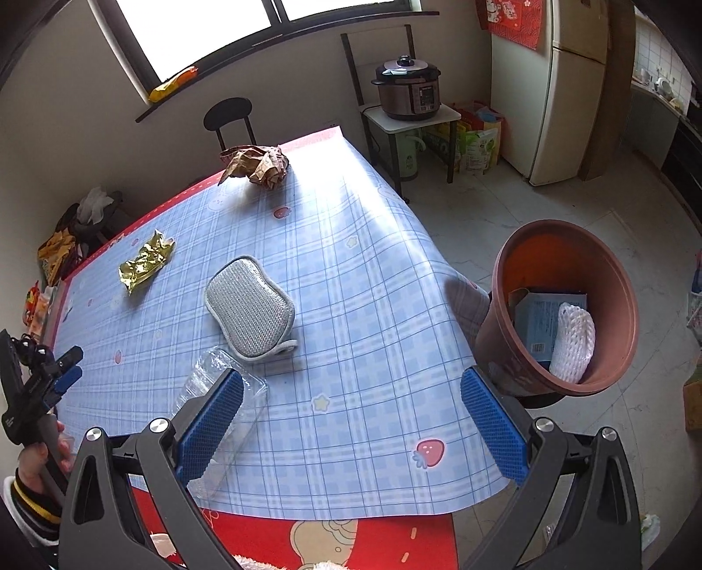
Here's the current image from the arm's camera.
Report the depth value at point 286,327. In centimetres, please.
28.7 centimetres
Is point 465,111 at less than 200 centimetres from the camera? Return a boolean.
true
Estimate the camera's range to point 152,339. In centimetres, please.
35.3 centimetres
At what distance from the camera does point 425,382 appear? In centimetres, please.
21.4 centimetres
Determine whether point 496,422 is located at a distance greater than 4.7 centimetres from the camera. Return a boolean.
true
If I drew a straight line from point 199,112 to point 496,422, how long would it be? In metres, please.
1.466 metres
